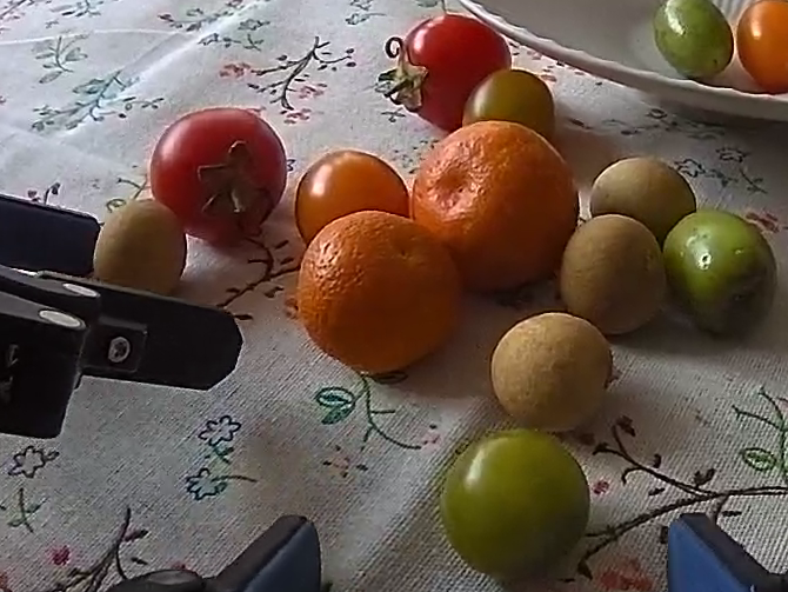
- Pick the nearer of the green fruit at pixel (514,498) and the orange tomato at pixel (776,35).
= green fruit
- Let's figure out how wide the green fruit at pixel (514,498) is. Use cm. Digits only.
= 2.7
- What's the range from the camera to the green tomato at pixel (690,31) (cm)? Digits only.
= 27.6
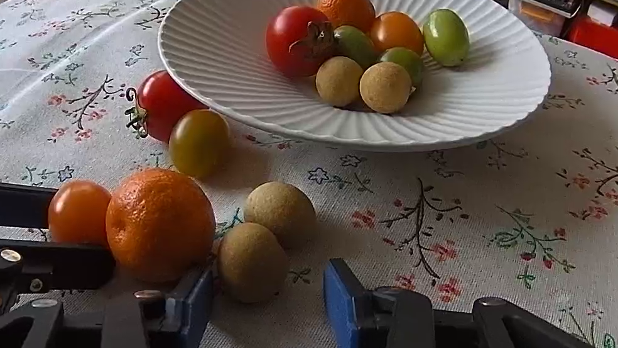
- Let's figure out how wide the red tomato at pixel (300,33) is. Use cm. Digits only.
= 3.5
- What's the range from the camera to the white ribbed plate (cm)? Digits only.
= 23.7
